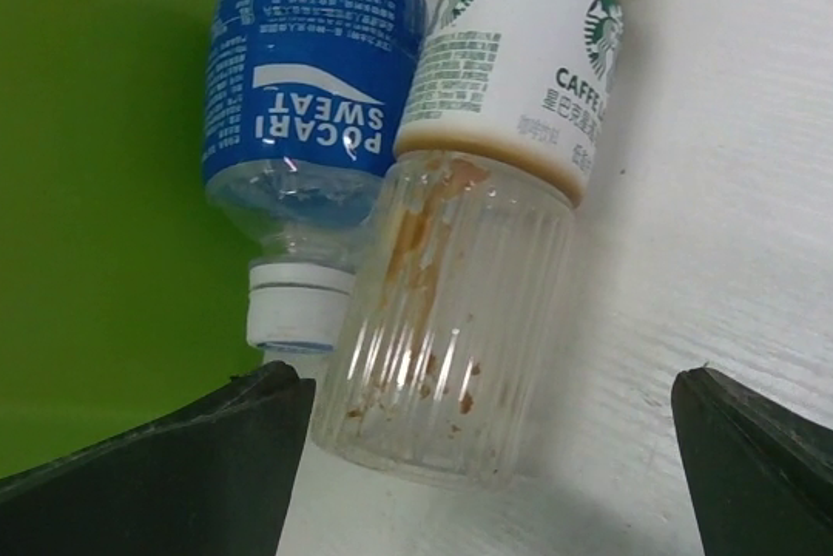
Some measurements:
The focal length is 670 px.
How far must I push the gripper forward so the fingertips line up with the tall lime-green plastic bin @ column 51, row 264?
Approx. 3.6 centimetres.
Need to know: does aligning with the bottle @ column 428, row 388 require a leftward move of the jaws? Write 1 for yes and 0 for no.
1
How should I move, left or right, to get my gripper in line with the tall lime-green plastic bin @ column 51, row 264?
Easy: left.
